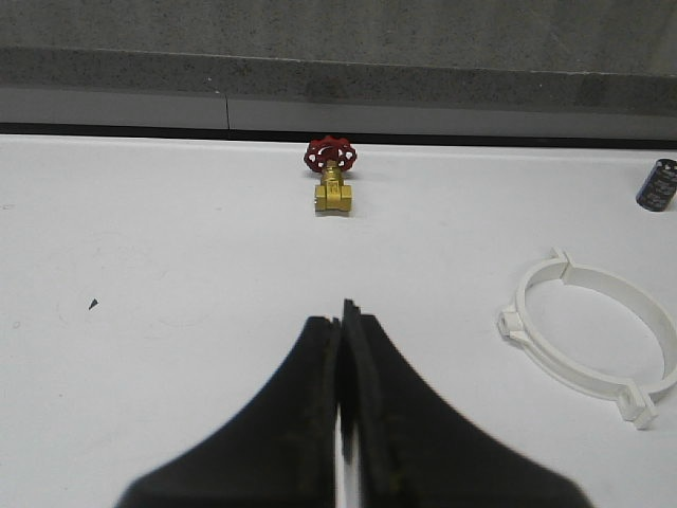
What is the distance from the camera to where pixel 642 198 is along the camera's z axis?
0.535m

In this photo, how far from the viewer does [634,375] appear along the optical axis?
0.386 meters

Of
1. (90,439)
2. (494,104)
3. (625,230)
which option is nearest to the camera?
(90,439)

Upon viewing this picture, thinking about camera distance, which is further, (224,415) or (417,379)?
(224,415)

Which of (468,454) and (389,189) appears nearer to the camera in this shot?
(468,454)

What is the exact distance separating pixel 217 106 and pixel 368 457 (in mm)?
527

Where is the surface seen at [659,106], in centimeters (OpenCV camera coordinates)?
(35.8, -13.9, 58.5)

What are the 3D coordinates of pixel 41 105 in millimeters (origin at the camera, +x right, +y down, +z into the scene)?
(-306, -129, 538)

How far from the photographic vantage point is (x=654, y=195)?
52.5cm

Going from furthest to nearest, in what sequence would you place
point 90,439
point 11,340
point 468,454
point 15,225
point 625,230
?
point 625,230, point 15,225, point 11,340, point 90,439, point 468,454

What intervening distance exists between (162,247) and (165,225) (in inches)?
1.05

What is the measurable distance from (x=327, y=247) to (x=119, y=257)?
0.573 ft

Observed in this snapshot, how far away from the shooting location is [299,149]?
0.572 meters

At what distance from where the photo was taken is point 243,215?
19.07 inches

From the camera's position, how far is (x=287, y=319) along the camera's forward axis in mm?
400

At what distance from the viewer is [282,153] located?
0.563m

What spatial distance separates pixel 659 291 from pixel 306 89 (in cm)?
38.1

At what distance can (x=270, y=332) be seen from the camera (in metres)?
0.389

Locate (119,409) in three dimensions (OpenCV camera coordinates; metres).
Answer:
(-0.142, 0.115, 0.336)

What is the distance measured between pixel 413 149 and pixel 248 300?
0.916 feet

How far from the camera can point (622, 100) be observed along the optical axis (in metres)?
0.575

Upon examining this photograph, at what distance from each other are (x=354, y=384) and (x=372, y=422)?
2.0cm
